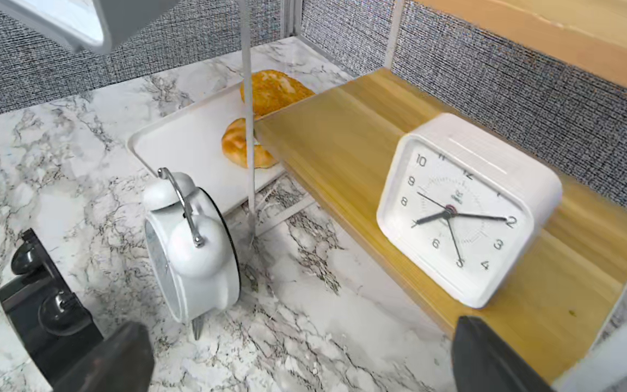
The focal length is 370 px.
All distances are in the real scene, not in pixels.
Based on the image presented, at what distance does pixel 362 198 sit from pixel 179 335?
237 mm

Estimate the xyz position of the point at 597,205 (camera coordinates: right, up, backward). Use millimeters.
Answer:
(239, -5, -321)

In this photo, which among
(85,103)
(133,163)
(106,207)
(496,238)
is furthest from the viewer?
(85,103)

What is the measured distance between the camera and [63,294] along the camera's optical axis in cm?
28.2

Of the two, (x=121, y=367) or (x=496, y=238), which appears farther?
(x=496, y=238)

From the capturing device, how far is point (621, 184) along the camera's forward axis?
19.65 inches

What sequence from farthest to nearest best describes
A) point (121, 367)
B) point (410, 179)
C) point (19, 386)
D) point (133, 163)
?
1. point (133, 163)
2. point (19, 386)
3. point (410, 179)
4. point (121, 367)

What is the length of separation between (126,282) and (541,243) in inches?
16.18

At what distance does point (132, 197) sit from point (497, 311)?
0.454m

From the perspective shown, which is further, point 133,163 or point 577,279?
point 133,163

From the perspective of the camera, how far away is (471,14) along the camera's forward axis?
0.145 m

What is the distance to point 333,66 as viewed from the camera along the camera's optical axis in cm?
77.2

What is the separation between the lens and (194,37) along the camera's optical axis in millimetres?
789

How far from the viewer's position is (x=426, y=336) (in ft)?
1.364

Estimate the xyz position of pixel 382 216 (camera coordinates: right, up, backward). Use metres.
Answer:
(0.049, -0.012, -0.272)

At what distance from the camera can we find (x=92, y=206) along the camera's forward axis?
0.490 meters

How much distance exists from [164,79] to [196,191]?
45.7 cm

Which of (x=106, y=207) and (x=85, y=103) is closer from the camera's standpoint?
(x=106, y=207)

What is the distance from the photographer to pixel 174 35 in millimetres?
763

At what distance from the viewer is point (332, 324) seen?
1.361ft

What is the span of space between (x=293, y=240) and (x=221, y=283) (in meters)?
0.153

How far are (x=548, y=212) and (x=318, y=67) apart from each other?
633 mm

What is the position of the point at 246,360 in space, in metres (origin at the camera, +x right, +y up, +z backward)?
(-0.067, -0.147, -0.385)
